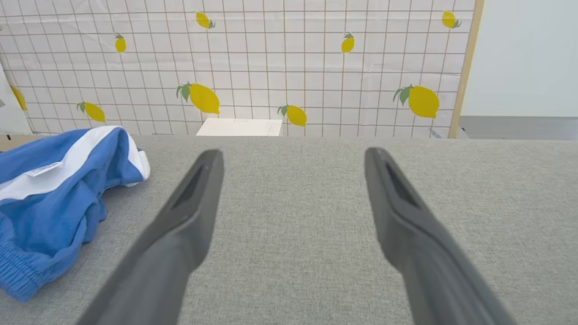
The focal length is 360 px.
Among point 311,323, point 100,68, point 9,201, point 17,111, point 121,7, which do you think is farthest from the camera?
point 17,111

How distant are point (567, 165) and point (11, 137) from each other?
1413mm

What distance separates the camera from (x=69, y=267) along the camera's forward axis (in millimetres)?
290

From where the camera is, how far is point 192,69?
37.45 inches

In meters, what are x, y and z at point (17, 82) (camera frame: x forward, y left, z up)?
(1.007, 0.808, 0.237)

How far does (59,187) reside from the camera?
296mm

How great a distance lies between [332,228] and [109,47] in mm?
888

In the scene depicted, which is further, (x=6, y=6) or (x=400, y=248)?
(x=6, y=6)

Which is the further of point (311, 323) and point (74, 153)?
point (74, 153)

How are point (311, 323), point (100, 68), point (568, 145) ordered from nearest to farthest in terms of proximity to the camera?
1. point (311, 323)
2. point (568, 145)
3. point (100, 68)

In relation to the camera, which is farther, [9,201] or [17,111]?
[17,111]

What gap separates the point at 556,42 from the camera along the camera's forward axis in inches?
39.41

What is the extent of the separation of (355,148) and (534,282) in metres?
0.23

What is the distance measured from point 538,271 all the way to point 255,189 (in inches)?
9.66

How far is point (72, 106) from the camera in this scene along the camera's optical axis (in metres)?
1.04

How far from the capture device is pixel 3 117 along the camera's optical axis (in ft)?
3.54

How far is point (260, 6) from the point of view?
0.85m

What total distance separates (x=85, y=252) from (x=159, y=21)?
744 mm

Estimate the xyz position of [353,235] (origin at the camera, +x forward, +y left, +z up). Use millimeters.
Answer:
(310, -52, -61)

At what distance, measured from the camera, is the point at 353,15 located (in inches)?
33.39

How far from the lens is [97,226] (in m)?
0.32

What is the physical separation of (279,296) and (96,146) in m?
0.22

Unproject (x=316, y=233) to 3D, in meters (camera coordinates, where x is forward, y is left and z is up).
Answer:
(0.313, -0.022, -0.060)
